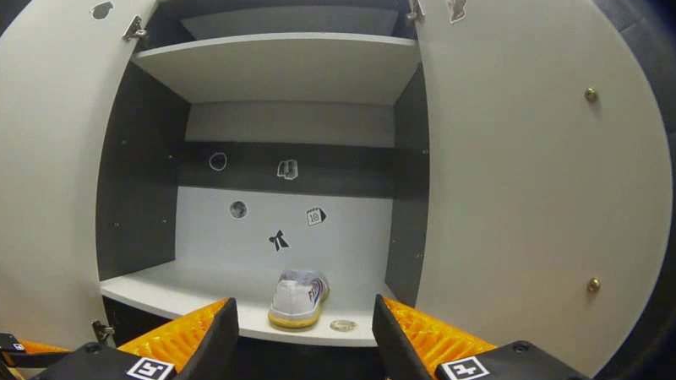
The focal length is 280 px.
Depth of point (x=246, y=131) from the viewer (millimetres)? Just the number. 570
The cabinet at (x=289, y=69) is how far from the camera (millimetres)? Just the number. 424
